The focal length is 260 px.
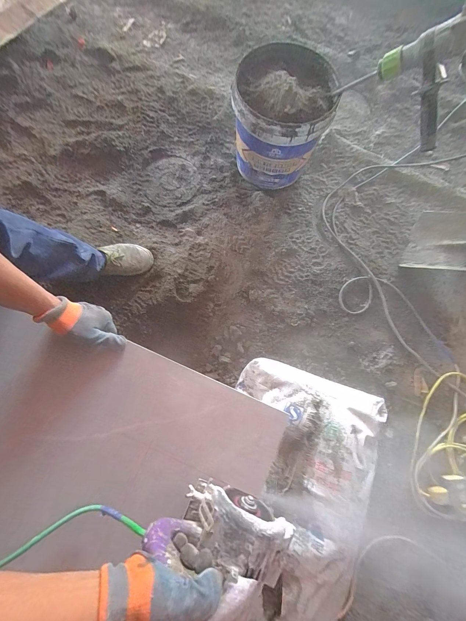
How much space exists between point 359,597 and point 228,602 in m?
0.79

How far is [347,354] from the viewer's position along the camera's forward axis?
2.884 feet

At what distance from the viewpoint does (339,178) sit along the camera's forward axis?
1012 millimetres

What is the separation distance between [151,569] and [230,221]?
35.03 inches

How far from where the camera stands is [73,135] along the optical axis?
1.02 meters

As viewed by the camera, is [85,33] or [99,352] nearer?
[99,352]

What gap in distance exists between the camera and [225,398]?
0.48 metres

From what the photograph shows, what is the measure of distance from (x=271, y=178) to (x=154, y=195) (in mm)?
449

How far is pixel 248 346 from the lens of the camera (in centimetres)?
86.7

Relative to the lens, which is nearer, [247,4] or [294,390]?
[294,390]

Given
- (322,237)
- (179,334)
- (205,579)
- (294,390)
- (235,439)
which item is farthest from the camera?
(322,237)

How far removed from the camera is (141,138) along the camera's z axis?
1.06 meters

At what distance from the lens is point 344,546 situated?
0.61 m

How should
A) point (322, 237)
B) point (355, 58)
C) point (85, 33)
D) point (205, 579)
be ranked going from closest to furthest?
point (205, 579) → point (322, 237) → point (355, 58) → point (85, 33)

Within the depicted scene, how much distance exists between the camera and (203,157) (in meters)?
1.05

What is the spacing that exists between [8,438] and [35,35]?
1.68m

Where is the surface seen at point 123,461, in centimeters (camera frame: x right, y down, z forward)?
(-19.1, 26.3, 45.2)

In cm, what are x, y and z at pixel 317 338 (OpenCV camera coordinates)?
(28.7, 9.4, 88.3)

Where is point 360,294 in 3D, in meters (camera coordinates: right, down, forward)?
(0.446, -0.055, 0.910)

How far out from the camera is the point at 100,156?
1003mm

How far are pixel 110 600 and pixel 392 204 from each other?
1.26 metres

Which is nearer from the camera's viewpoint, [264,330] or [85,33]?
[264,330]

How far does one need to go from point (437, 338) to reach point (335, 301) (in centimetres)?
37.8
